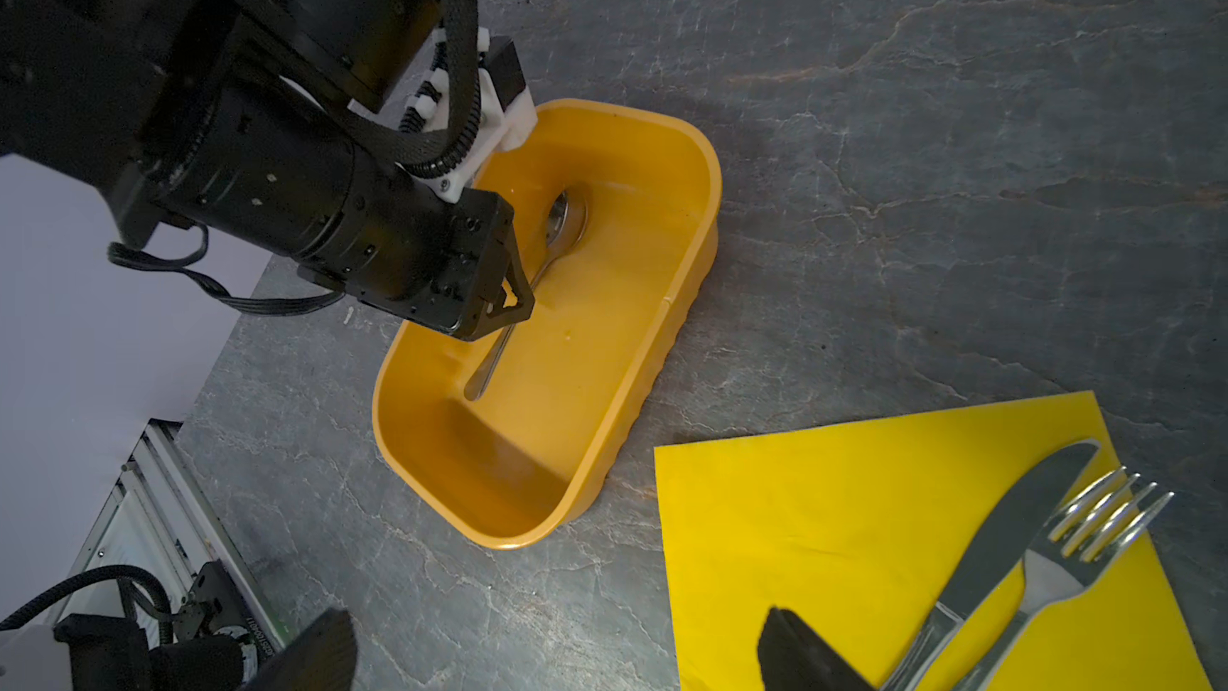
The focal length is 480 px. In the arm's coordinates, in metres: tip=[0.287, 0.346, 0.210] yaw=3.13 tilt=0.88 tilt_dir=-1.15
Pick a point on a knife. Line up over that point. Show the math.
Knife: at (1018, 537)
Spot straight below the gripper: (712, 565)
Offset right in the picture ≈ 0.131 m
Offset up in the picture ≈ 0.013 m
Picture right, in the arm's axes = (cos(yaw), sin(yaw)) = (cos(3.13), sin(3.13)) = (-1.000, 0.012)
Picture up, in the arm's axes = (-sin(yaw), cos(yaw)) = (-0.012, -1.000)
Move = offset right × picture right + offset up × picture up = 0.131 × (-1.000, 0.012) + 0.013 × (-0.012, -1.000) = (-0.131, -0.011) m
Goal = tip + move = (0.287, 0.346) + (-0.131, -0.011) = (0.156, 0.335) m
Distance to move = √((-0.131)² + (-0.011)²) = 0.131 m
Lined up before the move (within 0.02 m)? 0.131 ≥ 0.02, so no
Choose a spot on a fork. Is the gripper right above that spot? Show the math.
Fork: at (1076, 557)
Spot straight below the gripper: (712, 565)
Offset right in the picture ≈ 0.148 m
Offset up in the picture ≈ 0.005 m
Picture right, in the arm's axes = (cos(yaw), sin(yaw)) = (cos(3.13), sin(3.13)) = (-1.000, 0.012)
Picture up, in the arm's axes = (-sin(yaw), cos(yaw)) = (-0.012, -1.000)
Move = offset right × picture right + offset up × picture up = 0.148 × (-1.000, 0.012) + 0.005 × (-0.012, -1.000) = (-0.148, -0.003) m
Goal = tip + move = (0.287, 0.346) + (-0.148, -0.003) = (0.139, 0.343) m
Distance to move = √((-0.148)² + (-0.003)²) = 0.148 m
Lined up (within 0.02 m)? 0.148 ≥ 0.02, so no
